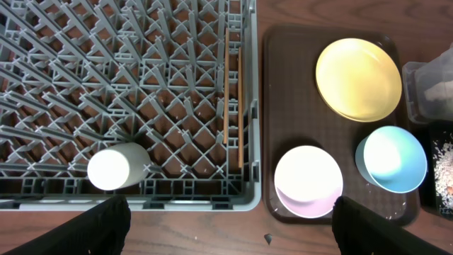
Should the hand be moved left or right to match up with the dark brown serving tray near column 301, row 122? right
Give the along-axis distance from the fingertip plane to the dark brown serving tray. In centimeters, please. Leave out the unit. 34.5
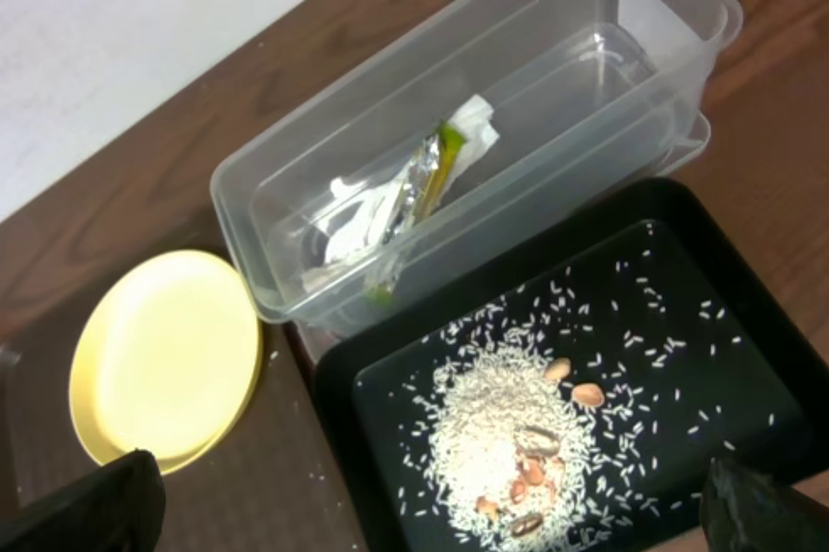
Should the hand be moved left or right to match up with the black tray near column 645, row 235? right
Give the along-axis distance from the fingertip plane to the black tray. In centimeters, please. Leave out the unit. 27.5
